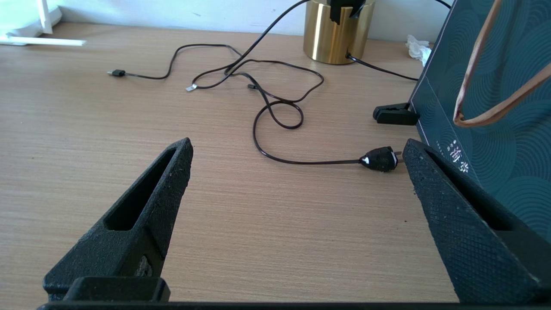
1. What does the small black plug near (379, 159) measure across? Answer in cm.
2.9 cm
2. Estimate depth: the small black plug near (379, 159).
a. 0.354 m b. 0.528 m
a
